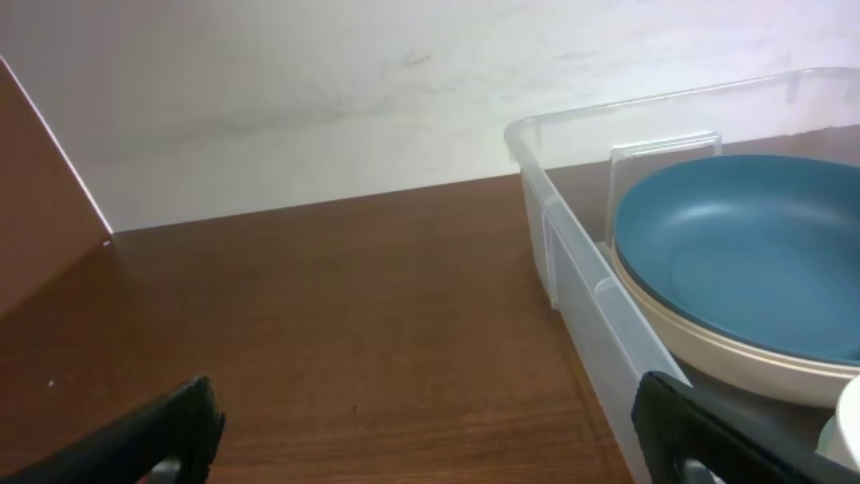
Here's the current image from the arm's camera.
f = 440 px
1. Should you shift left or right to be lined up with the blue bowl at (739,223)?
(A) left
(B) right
B
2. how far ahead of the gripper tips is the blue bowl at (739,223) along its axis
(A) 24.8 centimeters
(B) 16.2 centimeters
A
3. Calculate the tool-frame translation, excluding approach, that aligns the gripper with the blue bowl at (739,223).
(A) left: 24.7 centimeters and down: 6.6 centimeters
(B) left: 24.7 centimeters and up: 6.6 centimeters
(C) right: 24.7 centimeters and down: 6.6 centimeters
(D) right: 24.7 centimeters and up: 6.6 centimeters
C
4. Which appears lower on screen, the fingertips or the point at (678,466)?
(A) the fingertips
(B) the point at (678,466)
B
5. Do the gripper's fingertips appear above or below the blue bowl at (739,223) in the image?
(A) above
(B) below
B
